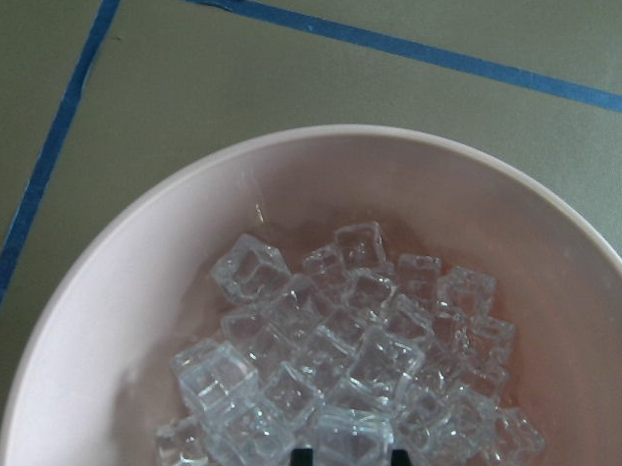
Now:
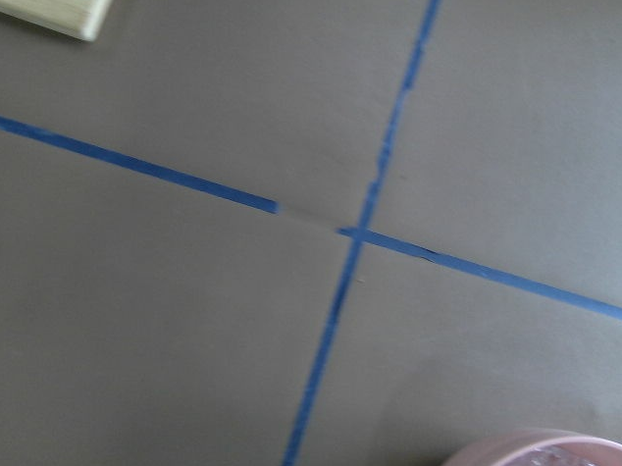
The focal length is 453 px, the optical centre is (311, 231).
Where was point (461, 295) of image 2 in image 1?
[275, 56]
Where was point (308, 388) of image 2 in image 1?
[31, 187]
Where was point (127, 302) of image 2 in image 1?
out of view
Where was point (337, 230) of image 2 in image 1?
out of view
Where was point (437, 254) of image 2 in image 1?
[238, 1]
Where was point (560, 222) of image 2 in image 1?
out of view
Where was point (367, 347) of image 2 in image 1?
[125, 129]
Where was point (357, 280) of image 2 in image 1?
[116, 37]
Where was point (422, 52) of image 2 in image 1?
out of view
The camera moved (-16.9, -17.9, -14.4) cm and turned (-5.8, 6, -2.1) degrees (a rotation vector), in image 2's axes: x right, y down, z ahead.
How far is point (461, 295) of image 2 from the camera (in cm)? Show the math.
Same point in image 1: (275, 56)
Lens distortion: small
With the camera's turn undone = (275, 56) rotated by (5.8, -6, 2.1) degrees = (232, -4)
Disparity in y = -4 - 295 = -299 px
Pixels from centre = -4 - 231 = -235 px
Depth = (focal length · move down - pixels from centre · move ahead) / disparity = (453 · (-17.9) - (-235) · (-14.4)) / (-299) = (-8108.7 - 3384) / (-299) = -11492.7 / (-299) = 38.4 cm
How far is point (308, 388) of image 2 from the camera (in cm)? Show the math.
Same point in image 1: (31, 187)
Lens distortion: small
With the camera's turn undone = (31, 187) rotated by (5.8, -6, 2.1) degrees = (-42, 123)
Disparity in x = -42 - 308 = -350 px
Pixels from centre = -42 - 311 = -353 px
Depth = (focal length · move right - pixels from centre · move ahead) / disparity = (453 · (-16.9) - (-353) · (-14.4)) / (-350) = (-7655.7 - 5083.2) / (-350) = -12738.9 / (-350) = 36.4 cm
